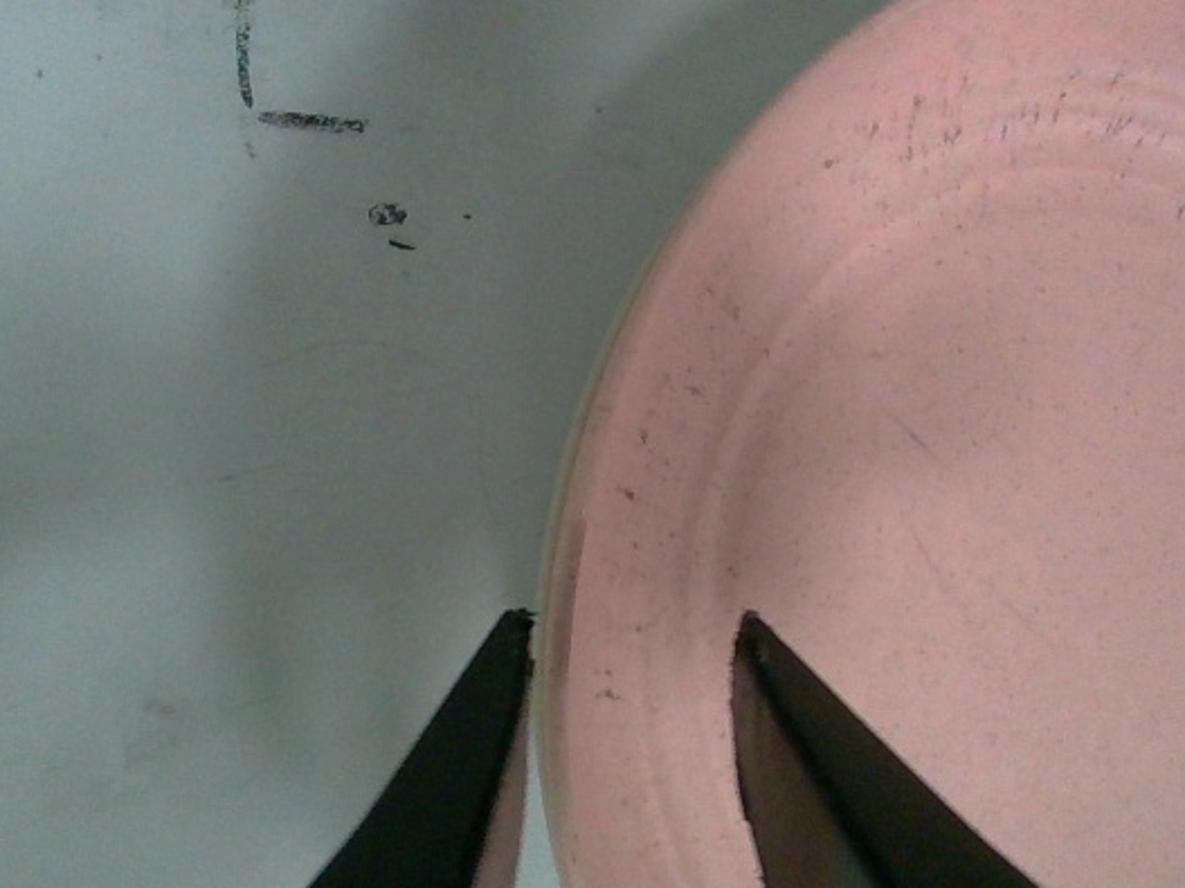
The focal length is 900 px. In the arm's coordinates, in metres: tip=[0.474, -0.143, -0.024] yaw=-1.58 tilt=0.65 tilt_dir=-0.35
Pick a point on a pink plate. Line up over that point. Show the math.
Pink plate: pixel (920, 410)
Spot straight below the gripper: (553, 596)
Error right in the image ≈ 0.072 m
Error up in the image ≈ 0.031 m
Image right, in the arm's axes = (cos(yaw), sin(yaw)) = (cos(-1.58), sin(-1.58)) = (-0.009, -1.000)
Image up, in the arm's axes = (-sin(yaw), cos(yaw)) = (1.000, -0.009)
Move = error right × image right + error up × image up = 0.072 × (-0.009, -1.000) + 0.031 × (1.000, -0.009) = (0.030, -0.072) m
Goal = tip + move = (0.474, -0.143) + (0.030, -0.072) = (0.504, -0.215) m
Distance to move = √(0.030² + (-0.072)²) = 0.078 m
Lined up before the move (within 0.02 m)? 0.078 ≥ 0.02, so no
